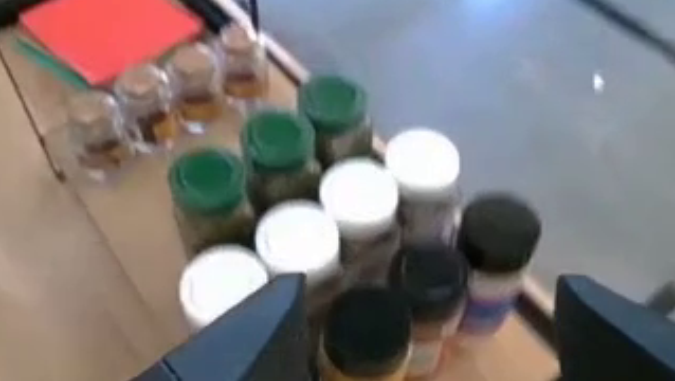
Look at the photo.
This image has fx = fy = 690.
is the camera less than 440 cm away from the point at x=449, y=15
Return JSON. -> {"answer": true}
is the camera less than 47 cm away from the point at x=390, y=335
Return JSON. -> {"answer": true}
is the camera less than 90 cm away from the point at x=30, y=354
Return JSON. -> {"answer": true}
is the camera less than 20 cm away from the point at x=322, y=189
Return JSON. -> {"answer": false}
is the camera less than 100 cm away from the point at x=227, y=37
Return JSON. -> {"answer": true}
